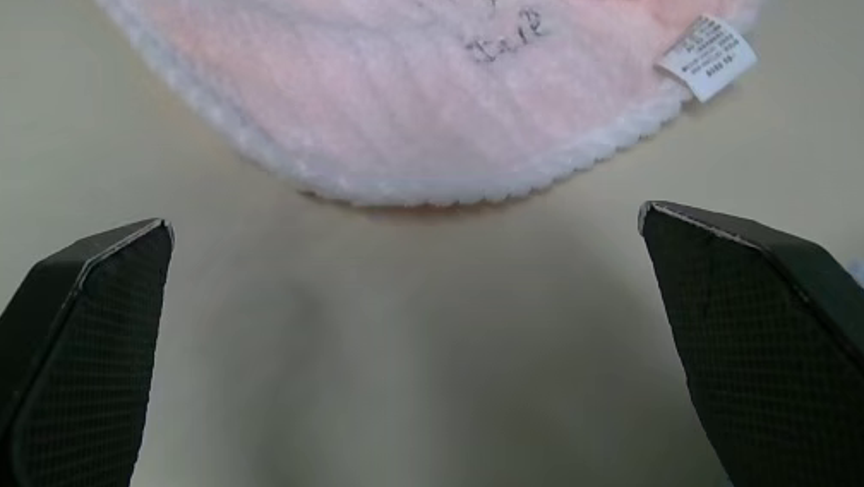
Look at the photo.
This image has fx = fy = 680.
narrower than 1 centimeter, the tag at [705, 55]?
A: No B: Yes
A: No
How far does the camera sit from the tag at [705, 55]?
A: 20.7 centimeters B: 8.1 centimeters C: 33.2 centimeters D: 13.0 centimeters
A: 20.7 centimeters
